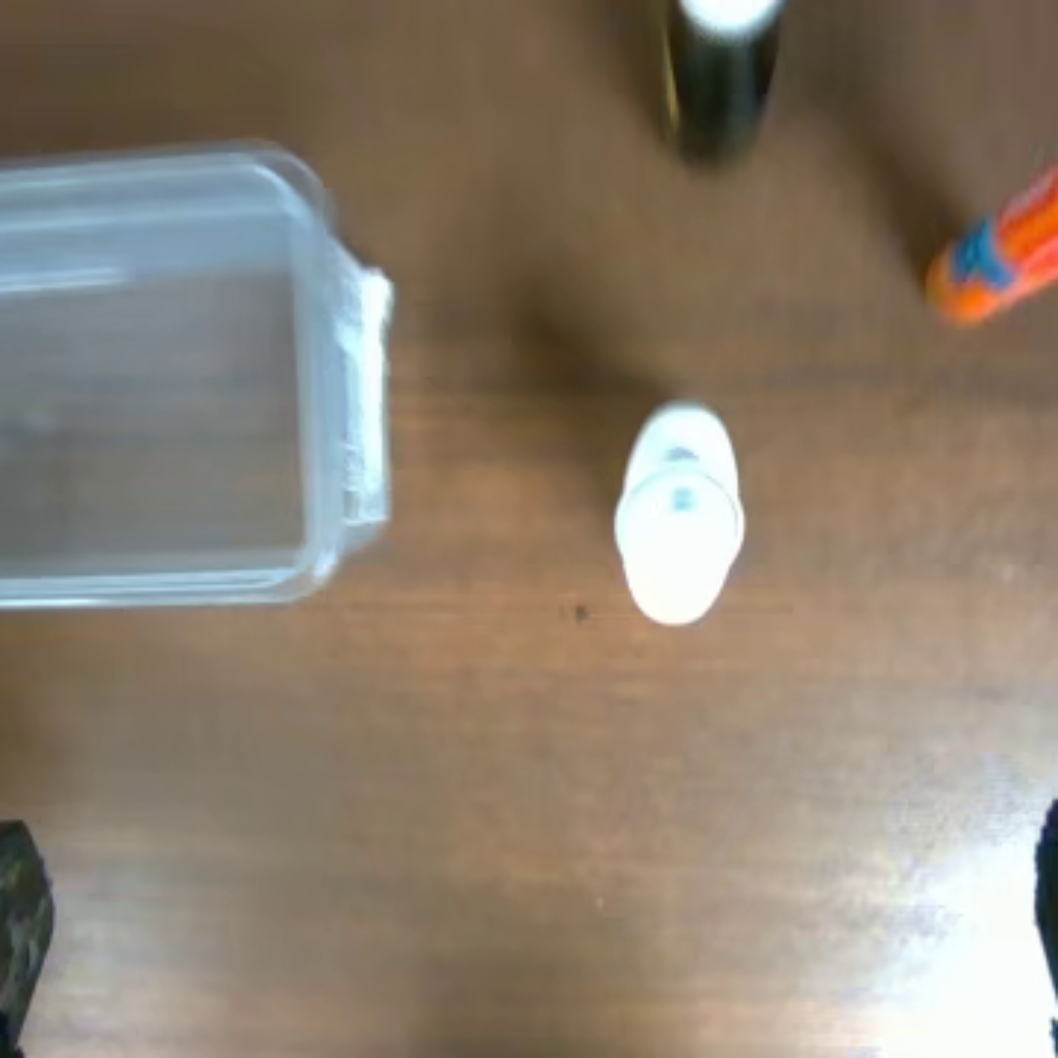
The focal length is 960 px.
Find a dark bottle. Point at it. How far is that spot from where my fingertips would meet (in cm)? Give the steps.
Where the fingertips would meet: pixel (500, 875), depth ~ 9.5 cm
Dark bottle: pixel (703, 101), depth ~ 30.0 cm
Ahead = object depth - fingertip depth = 30.0 - 9.5 = 20.5 cm
Right of the fingertips ~ 6.4 cm
Down from the fingertips ~ -16.9 cm
Distance = sqrt(ahead**2 + right**2 + down**2) = sqrt(20.5**2 + 6.4**2 + (-16.9)**2) = 27.3 cm
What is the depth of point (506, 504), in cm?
37.2
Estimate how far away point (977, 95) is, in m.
0.341
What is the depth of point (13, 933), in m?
0.088
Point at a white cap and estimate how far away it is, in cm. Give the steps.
Pixel: (677, 512)
Edge pixels: (618, 514), (742, 514)
Size in the image = 742 - 618 = 124 px
Physical size ~ 2.9 cm
Depth = focal length * physical size / size in the image = 960 * 2.9 / 124 = 22.5 cm
